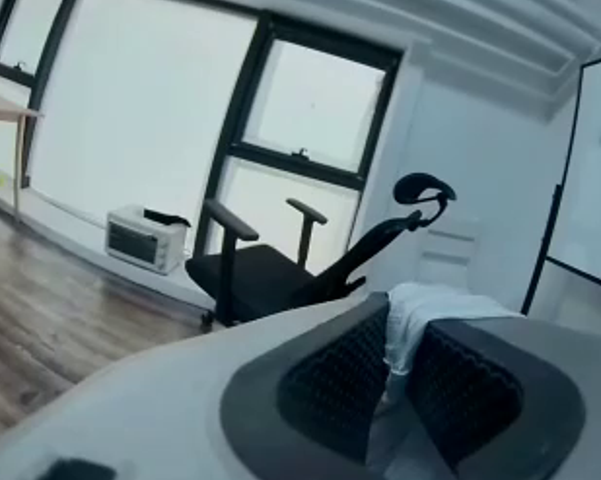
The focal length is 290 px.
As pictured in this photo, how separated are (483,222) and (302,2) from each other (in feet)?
5.402

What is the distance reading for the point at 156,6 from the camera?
159.9cm

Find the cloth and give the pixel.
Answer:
(432, 304)

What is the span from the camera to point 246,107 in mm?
1715

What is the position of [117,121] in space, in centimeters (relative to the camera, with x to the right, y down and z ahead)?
(-127.4, -70.6, 183.1)

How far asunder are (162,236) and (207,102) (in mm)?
840

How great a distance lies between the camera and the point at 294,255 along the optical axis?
195.8 cm

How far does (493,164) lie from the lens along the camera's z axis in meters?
1.414

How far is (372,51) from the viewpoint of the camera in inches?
59.20

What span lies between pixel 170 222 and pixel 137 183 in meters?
0.392

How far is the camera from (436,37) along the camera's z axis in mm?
1248

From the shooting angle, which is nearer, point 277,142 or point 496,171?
point 496,171

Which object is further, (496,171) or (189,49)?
(189,49)

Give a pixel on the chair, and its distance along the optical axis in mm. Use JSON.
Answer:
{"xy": [294, 269], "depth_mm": 1452}

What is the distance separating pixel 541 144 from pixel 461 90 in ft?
2.145

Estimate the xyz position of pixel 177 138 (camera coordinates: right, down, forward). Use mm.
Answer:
(-803, -596, 1815)

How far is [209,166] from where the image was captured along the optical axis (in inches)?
72.36

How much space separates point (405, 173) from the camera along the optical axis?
148.3 centimetres

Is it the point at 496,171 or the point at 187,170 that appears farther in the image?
the point at 187,170
